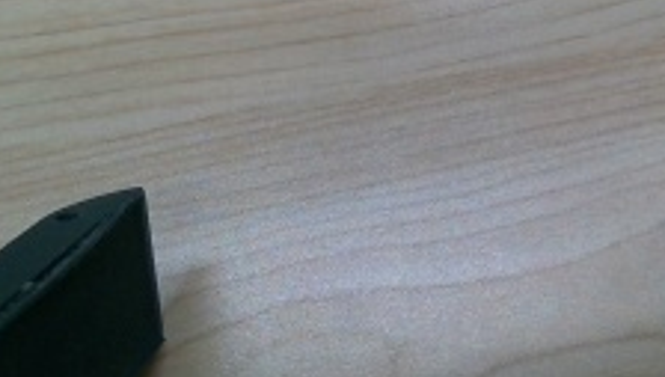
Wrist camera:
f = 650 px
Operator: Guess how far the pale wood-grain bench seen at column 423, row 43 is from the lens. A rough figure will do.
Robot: 12 centimeters
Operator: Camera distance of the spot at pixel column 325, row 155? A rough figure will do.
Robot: 11 centimeters
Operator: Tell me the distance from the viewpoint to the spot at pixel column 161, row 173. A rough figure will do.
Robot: 11 centimeters
